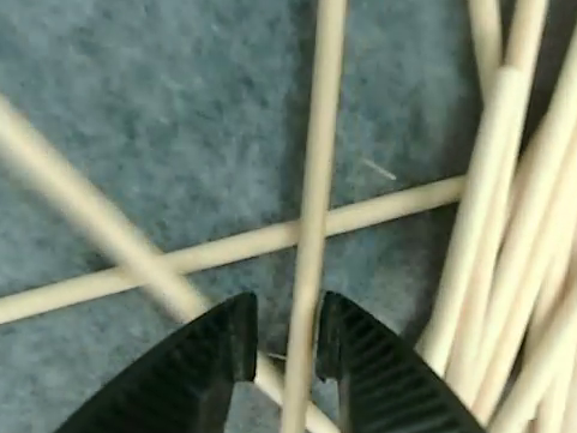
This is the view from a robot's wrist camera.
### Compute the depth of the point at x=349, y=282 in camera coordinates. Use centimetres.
12.5 centimetres

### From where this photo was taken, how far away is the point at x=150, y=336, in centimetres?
12.5 centimetres

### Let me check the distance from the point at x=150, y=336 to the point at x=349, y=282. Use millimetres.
48 millimetres

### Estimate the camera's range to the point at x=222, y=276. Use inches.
4.9 inches

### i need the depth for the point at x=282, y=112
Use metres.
0.118 metres

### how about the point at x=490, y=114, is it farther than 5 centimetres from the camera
yes

